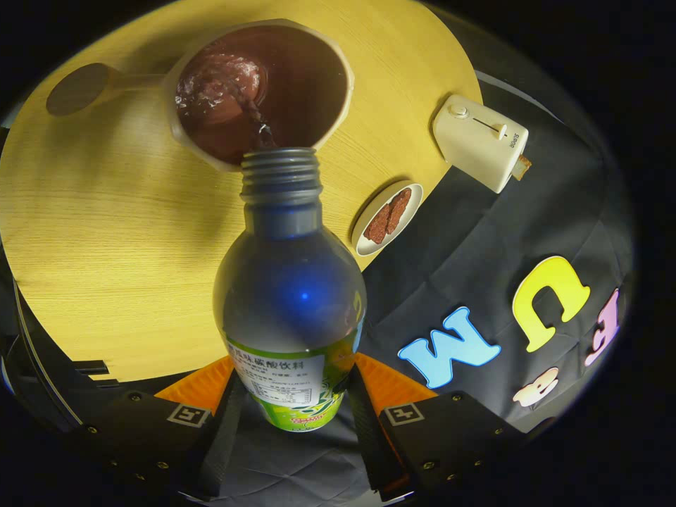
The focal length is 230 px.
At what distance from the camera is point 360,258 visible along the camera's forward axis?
0.588 meters

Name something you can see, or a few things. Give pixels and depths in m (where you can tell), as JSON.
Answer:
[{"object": "coaster", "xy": [79, 89]}, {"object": "bottle", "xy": [291, 296], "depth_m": 0.069}, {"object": "cup", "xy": [266, 91]}]

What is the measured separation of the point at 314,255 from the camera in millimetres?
76

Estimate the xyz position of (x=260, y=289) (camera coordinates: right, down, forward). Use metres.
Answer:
(-0.024, 0.013, 0.069)

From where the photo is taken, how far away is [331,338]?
0.076 metres

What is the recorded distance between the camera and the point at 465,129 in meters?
0.295

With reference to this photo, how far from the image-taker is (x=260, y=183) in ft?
0.224

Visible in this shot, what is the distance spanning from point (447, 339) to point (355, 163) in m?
0.715

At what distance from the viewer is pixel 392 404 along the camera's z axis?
0.078 meters

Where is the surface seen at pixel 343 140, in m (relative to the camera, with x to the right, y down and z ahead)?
(0.013, -0.161, 0.257)

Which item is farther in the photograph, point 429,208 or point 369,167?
point 429,208

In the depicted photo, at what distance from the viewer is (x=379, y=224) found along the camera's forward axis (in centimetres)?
45.6

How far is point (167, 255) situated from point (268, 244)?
0.201m

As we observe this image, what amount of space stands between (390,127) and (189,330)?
48.9cm

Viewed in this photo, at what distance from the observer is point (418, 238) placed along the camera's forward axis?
28.70 inches

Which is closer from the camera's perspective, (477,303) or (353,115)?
(353,115)

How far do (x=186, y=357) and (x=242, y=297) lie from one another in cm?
46.2

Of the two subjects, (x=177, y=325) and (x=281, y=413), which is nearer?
(x=281, y=413)
